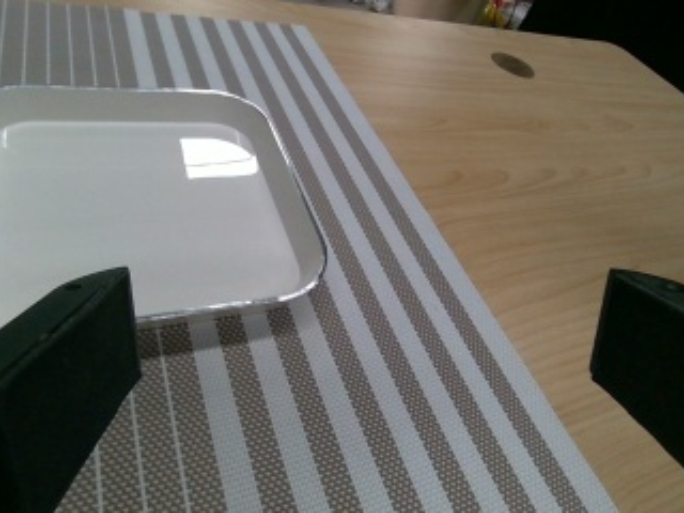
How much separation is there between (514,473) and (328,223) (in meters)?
0.146

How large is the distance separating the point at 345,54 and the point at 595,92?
11.16 inches

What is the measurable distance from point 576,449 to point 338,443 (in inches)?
4.28

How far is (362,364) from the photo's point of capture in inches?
7.95

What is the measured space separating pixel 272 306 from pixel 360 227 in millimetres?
83

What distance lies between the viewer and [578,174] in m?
0.371

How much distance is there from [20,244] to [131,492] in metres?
0.115

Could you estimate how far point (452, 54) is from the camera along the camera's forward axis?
459 millimetres

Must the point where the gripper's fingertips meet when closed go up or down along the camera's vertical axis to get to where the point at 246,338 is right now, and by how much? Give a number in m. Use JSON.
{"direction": "down", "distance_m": 0.027}

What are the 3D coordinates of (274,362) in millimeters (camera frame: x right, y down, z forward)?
(-28, 44, 191)

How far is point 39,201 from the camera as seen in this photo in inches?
8.12

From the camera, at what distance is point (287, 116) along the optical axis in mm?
308

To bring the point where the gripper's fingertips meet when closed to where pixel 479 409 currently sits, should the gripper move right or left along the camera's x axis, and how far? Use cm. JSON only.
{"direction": "right", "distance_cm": 5.5}

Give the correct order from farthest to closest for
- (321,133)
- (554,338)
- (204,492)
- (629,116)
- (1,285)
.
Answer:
(629,116)
(321,133)
(554,338)
(1,285)
(204,492)

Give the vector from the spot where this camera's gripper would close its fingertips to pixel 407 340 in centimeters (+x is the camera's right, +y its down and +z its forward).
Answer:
(2.5, 3.2, 10.4)

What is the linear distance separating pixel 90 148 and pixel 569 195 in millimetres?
317

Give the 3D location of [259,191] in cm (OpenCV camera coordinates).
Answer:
(-4.5, -3.6, 25.3)

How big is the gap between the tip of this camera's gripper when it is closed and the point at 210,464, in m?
0.093

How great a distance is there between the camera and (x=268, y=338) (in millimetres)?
196

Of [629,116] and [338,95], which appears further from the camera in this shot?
[629,116]

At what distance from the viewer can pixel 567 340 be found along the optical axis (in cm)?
24.9

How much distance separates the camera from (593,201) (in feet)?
1.149

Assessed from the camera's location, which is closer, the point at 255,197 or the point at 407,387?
the point at 407,387

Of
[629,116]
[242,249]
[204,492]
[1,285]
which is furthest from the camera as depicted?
[629,116]

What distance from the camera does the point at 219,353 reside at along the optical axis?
0.186 meters

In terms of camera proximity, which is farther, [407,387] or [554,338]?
[554,338]

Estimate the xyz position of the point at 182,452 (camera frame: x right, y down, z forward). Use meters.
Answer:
(-0.055, 0.068, 0.158)
